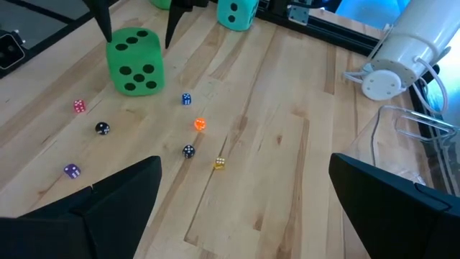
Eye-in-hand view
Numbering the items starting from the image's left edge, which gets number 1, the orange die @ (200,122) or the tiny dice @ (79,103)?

the tiny dice

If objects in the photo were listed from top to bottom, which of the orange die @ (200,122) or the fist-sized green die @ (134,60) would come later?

the orange die

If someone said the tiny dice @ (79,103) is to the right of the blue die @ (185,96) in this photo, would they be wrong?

yes

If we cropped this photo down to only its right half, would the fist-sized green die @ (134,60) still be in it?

no

